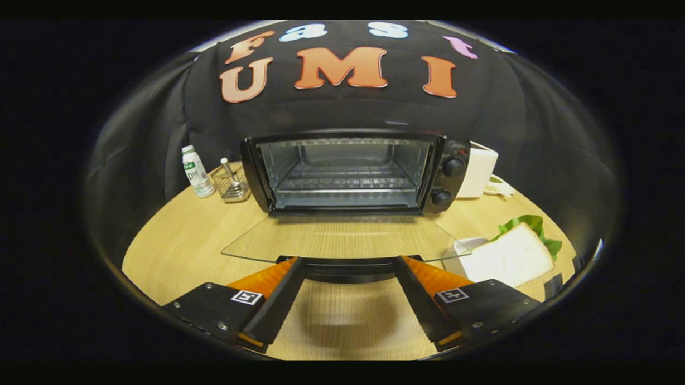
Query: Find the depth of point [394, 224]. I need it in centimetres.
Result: About 32.7cm.
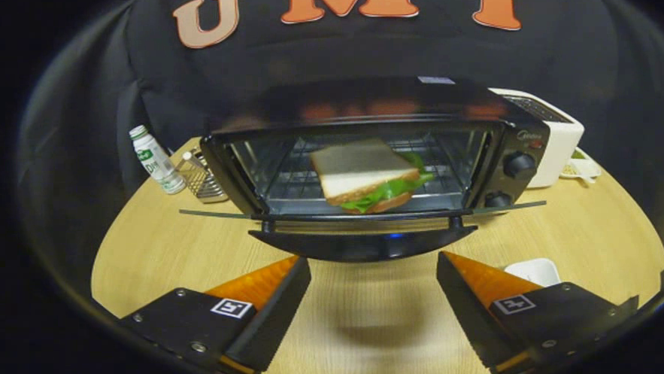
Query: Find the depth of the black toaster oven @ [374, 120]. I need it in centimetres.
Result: About 21.0cm.
